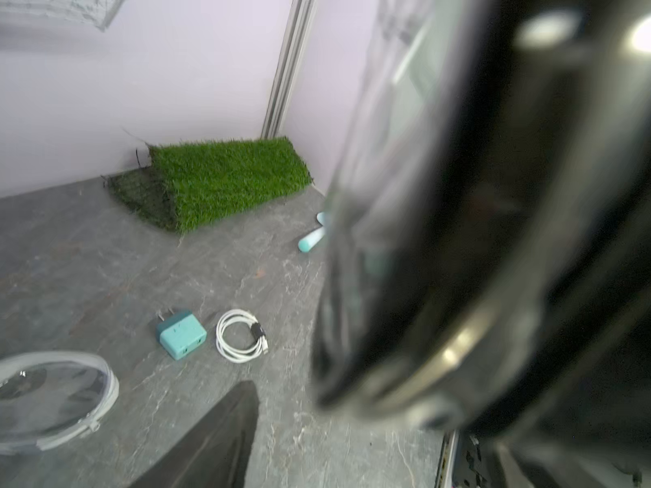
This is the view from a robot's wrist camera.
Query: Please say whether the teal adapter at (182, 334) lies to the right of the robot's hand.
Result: no
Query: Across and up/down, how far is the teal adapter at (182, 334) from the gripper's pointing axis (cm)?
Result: Move the gripper 23 cm to the left and 17 cm down.
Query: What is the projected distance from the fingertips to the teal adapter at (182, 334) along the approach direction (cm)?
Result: The teal adapter at (182, 334) is 20 cm ahead.
